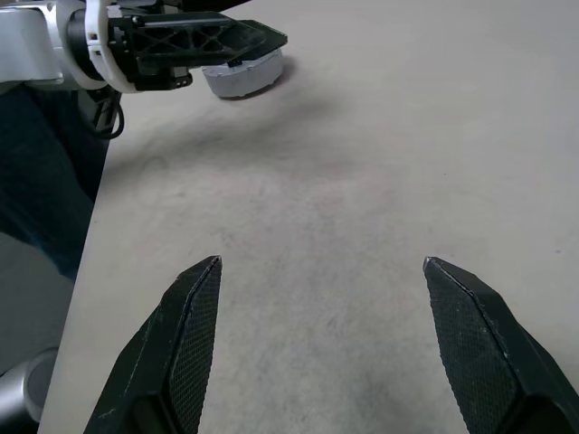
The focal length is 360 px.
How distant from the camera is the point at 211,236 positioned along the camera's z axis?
22.9 centimetres

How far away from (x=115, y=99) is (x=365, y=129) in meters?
0.20

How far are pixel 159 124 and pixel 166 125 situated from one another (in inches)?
0.40

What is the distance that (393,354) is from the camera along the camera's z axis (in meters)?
0.15

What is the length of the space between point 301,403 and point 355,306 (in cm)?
5.1

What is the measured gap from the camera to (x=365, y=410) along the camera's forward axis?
0.14m

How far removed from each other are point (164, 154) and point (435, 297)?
0.28 m

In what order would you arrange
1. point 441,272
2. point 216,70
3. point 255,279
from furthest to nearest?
point 216,70, point 255,279, point 441,272

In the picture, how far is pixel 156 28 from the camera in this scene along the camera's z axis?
0.673 feet

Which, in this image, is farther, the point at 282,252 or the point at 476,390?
the point at 282,252

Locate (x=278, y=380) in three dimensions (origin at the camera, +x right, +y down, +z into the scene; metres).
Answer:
(-0.003, 0.075, 0.161)

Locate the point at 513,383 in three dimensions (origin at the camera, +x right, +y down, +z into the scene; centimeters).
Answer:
(4.0, 3.0, 6.2)

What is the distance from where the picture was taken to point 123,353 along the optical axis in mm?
70

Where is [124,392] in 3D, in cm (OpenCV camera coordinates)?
(-2.7, 3.0, 6.0)

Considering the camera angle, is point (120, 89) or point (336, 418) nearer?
point (336, 418)

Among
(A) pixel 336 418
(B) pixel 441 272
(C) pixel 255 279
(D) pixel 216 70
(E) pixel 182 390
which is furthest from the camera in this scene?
(D) pixel 216 70

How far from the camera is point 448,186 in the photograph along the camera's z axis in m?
0.20

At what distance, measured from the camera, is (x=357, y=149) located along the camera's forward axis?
0.808ft

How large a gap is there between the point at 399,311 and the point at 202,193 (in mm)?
161

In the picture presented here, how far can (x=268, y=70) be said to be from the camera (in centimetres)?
33.1

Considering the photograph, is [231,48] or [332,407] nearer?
[332,407]

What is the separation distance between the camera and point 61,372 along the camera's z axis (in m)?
0.21

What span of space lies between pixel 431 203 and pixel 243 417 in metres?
0.15
